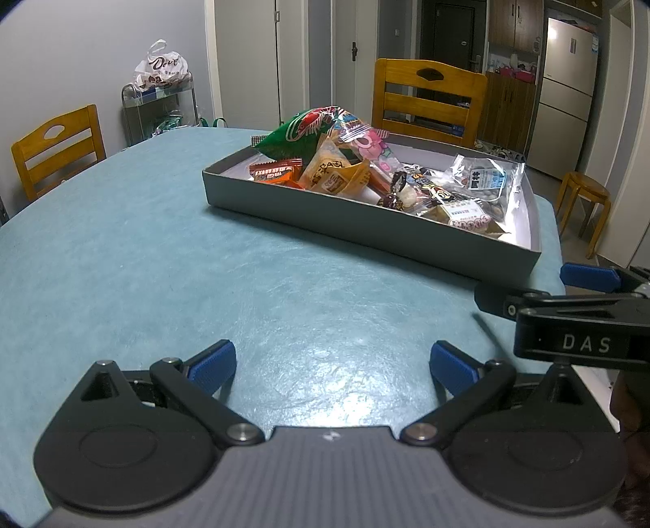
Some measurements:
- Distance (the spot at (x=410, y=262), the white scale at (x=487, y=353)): white scale not found
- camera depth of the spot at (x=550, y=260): 218 millimeters
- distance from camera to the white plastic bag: 964 millimeters
